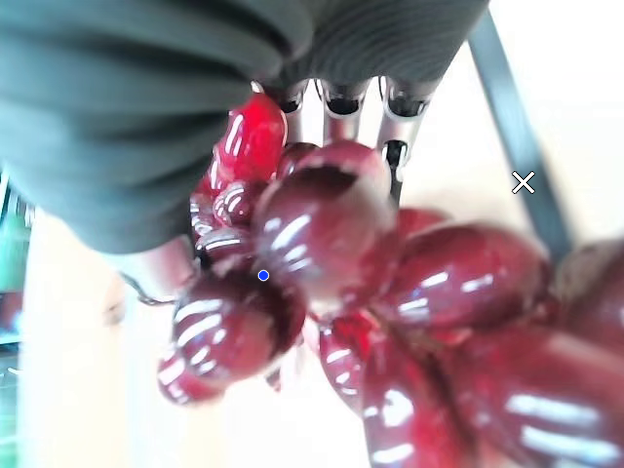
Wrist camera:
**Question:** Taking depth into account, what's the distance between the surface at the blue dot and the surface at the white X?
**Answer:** 15.7 centimeters

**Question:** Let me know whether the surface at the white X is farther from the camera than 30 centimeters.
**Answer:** No

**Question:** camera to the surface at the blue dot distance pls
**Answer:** 8.9 centimeters

